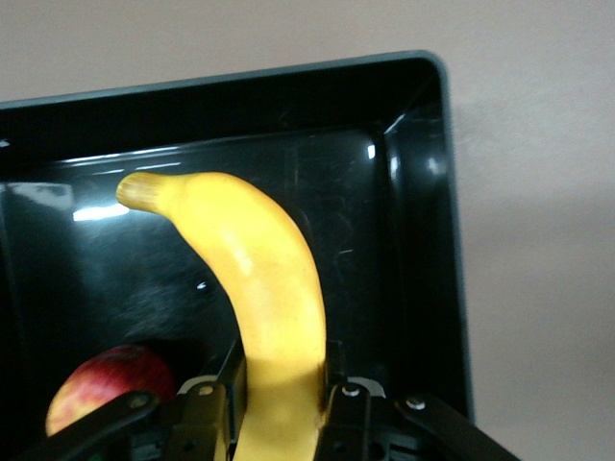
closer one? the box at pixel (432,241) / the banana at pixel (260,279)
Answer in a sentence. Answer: The banana sits closer.
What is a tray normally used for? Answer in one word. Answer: Holding
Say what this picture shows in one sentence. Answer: A black gripper holds a yellow banana over a shiny black tray that also has a red and yellow round fruit in it.
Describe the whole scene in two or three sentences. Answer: A glossy black tray with raised sides sits on a plain, pale brownish surface. A yellow banana is held between the dark jaws of a gripper at the bottom of the view, and a red and yellow fruit that looks like an apple lies to the left. Bright reflections of light show on the tray.
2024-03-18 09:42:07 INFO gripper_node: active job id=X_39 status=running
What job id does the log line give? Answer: The job id in the log line is X_39.
